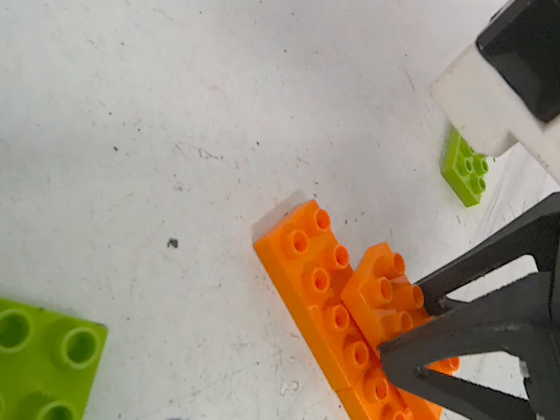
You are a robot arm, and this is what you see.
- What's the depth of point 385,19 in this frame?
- ~322 millimeters.
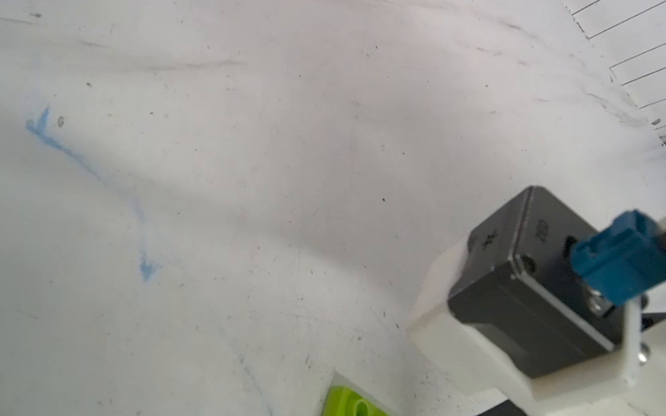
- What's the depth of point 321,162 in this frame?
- ~222 millimeters.
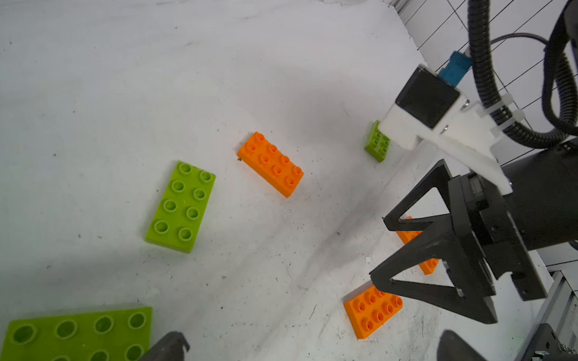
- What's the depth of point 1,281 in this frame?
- ~147 millimeters.
